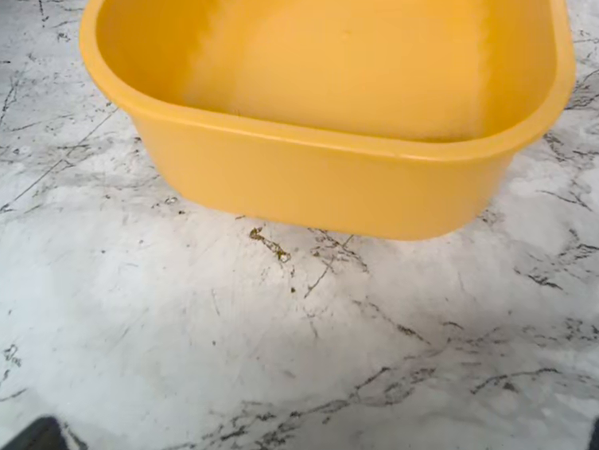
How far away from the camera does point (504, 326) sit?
181mm

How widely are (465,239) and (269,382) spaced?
85mm

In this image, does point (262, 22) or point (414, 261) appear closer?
point (414, 261)

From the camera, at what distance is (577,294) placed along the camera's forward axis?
0.609 feet

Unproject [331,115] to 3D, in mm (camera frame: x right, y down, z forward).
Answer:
(14, -46, 229)

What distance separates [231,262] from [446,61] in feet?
0.450

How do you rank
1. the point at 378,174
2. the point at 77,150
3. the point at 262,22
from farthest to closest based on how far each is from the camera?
the point at 262,22, the point at 77,150, the point at 378,174

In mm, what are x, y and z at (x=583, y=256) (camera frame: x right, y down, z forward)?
(105, 10, 192)

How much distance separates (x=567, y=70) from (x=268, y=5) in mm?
173

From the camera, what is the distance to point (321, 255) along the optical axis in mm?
197

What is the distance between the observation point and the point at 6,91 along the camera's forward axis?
0.819 feet

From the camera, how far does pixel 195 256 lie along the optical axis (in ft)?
0.653

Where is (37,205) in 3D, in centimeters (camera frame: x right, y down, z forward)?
(-9.9, -0.8, 21.3)

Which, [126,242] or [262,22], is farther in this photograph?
[262,22]

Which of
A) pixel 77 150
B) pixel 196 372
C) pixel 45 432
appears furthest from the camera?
pixel 77 150

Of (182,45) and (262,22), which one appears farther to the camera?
(262,22)

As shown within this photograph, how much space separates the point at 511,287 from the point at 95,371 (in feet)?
0.461

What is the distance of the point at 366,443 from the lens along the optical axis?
166 mm

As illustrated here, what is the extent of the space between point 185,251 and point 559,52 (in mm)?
141

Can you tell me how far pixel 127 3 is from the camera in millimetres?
187

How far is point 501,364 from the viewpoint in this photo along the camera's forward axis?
0.175 meters

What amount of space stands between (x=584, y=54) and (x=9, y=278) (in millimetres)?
267

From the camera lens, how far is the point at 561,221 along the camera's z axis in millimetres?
200
